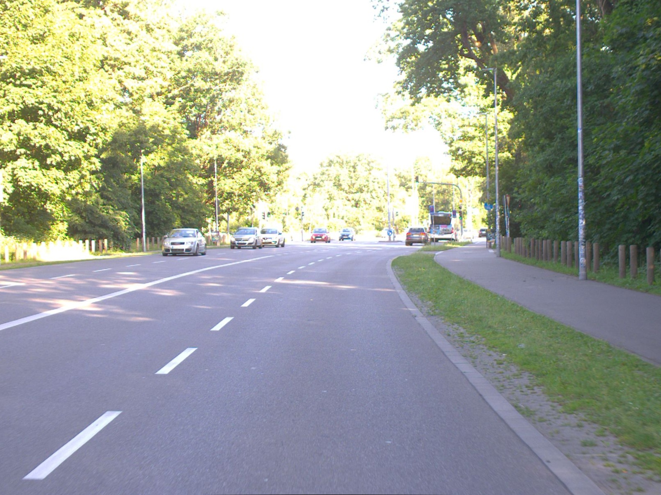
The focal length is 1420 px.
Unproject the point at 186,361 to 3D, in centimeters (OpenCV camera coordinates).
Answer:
(-167, 130, 1632)

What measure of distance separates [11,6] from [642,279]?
1463 inches

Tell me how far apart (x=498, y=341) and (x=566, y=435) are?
8452 mm

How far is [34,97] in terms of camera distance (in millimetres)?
59500

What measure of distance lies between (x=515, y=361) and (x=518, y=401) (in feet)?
12.2

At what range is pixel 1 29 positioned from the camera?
63631mm

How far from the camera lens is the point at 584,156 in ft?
141

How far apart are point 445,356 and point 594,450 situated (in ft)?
24.8

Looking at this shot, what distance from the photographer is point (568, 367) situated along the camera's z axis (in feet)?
50.2

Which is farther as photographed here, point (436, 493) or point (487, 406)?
point (487, 406)

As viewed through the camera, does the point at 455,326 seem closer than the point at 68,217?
Yes

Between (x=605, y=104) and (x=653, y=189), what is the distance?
41.1ft

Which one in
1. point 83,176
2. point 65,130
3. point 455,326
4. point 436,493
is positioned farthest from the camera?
point 83,176

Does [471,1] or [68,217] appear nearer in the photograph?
[471,1]

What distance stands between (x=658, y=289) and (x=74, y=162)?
35917mm

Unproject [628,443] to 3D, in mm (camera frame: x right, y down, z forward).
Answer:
(2095, 1368, 9960)

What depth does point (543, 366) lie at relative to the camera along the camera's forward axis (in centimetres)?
1534

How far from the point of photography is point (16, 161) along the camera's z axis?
61.8 m

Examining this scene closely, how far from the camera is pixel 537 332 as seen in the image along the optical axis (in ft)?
65.4

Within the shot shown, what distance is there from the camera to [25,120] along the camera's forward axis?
2400 inches

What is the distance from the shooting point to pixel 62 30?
2433 inches

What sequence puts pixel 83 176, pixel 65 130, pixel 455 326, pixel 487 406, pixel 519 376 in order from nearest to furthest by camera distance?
pixel 487 406 → pixel 519 376 → pixel 455 326 → pixel 65 130 → pixel 83 176

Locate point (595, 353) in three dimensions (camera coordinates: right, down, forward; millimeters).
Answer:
(3138, 1248, 16768)
